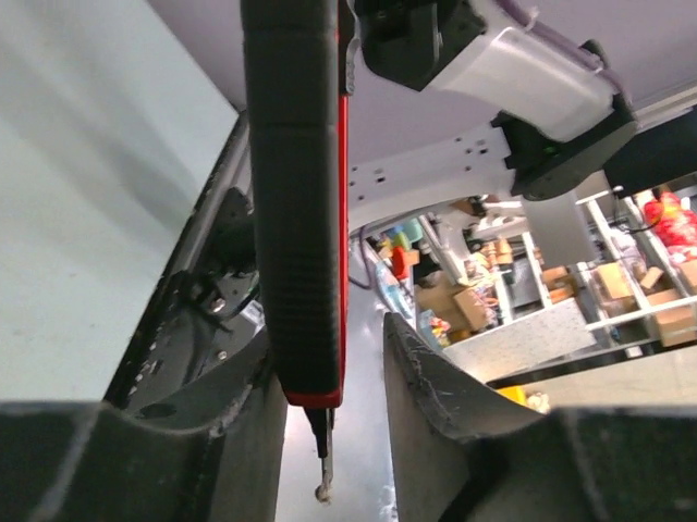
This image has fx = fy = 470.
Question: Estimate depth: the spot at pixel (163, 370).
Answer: 0.429 meters

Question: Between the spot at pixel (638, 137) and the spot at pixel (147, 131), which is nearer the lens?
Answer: the spot at pixel (147, 131)

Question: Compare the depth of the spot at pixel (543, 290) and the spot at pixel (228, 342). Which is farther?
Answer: the spot at pixel (543, 290)

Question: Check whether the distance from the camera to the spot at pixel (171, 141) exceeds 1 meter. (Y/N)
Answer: N

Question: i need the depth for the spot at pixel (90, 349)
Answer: 0.376 meters

